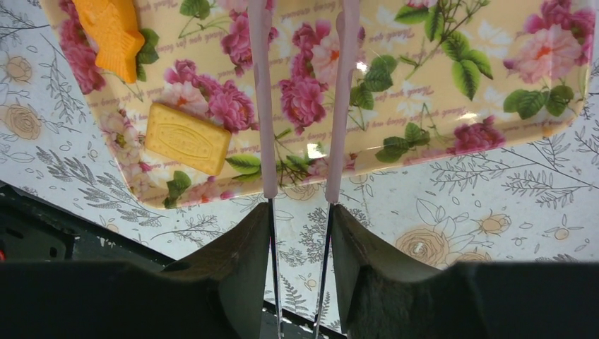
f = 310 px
<question>What's the camera's distance to the spot at pixel (x=446, y=47)? (in inches)</question>
<answer>7.0</answer>
<question>Estimate the distance from the camera to the yellow rose-printed tray at (x=523, y=106). (in inches)</question>
<answer>7.3</answer>
<question>Tell me how far into the scene the spot at pixel (x=556, y=109) sits, measured from the camera. (in inches)</question>
<answer>7.0</answer>
<question>what depth is the flat yellow rectangular biscuit at (x=187, y=139) at
(in inches)</question>
<answer>8.1</answer>
<question>Is the separation between the spot at pixel (x=568, y=58) and the camera under 10 inches?</question>
<answer>Yes</answer>
<question>Distance of the yellow rose-printed tray at (x=523, y=106) relative to the flat yellow rectangular biscuit at (x=187, y=139)? (in inches)</question>
<answer>8.5</answer>
